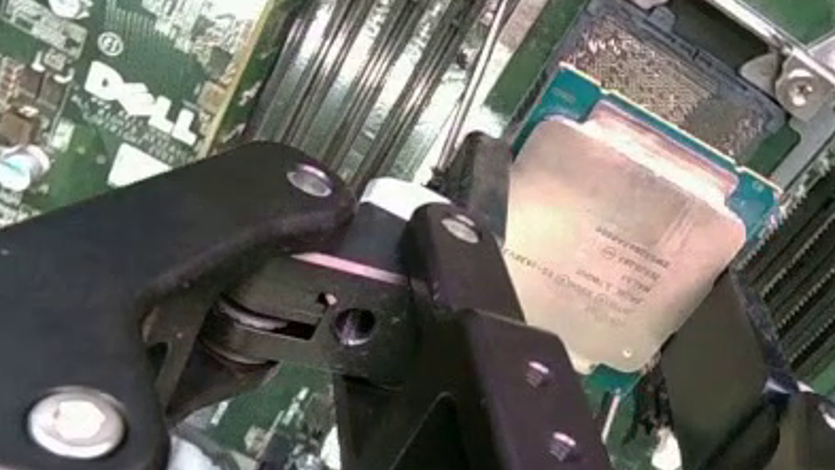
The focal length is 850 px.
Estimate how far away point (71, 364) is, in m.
0.065
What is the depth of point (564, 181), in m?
0.141
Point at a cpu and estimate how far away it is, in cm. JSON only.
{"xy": [617, 245], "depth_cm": 14.7}
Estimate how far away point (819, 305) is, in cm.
21.7
